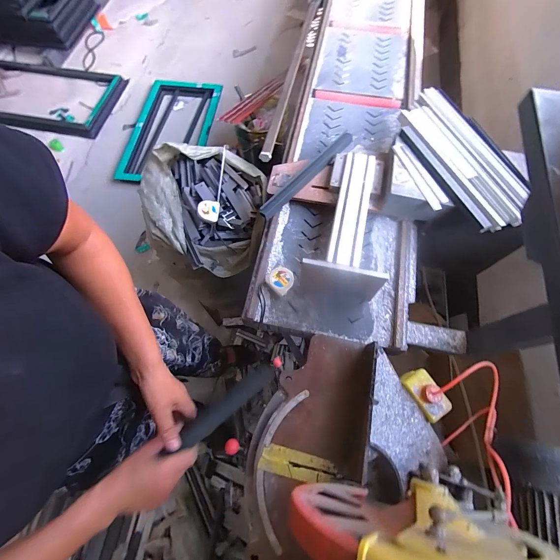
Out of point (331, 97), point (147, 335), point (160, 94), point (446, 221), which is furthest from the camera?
point (160, 94)

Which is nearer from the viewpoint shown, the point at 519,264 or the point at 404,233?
the point at 404,233

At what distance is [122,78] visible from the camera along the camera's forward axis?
85.09 inches

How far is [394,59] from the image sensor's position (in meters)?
1.133

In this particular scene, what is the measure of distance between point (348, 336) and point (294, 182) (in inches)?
17.49

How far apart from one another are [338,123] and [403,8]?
0.793 m

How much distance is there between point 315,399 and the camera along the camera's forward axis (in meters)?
0.667

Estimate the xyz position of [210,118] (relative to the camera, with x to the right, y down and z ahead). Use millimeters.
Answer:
(-476, -1111, 2020)

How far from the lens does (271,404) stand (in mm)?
677

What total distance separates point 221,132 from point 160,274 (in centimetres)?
95.5

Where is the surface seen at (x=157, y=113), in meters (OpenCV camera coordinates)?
(-0.858, -1.161, 2.050)

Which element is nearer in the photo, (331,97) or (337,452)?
(337,452)

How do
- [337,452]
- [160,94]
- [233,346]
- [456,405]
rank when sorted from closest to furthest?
1. [337,452]
2. [456,405]
3. [233,346]
4. [160,94]

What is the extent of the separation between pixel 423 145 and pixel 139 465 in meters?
0.946

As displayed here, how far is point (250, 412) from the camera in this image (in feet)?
4.244

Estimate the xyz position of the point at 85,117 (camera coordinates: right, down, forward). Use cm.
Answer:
(-132.1, -110.4, 199.0)

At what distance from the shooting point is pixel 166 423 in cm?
41.7

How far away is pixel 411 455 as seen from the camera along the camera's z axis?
605 mm

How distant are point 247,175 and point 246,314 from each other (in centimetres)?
53.1

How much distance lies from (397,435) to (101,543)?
1.223m

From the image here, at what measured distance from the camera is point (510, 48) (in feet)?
4.268

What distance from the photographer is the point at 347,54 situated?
1.173 meters

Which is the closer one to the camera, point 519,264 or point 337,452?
point 337,452
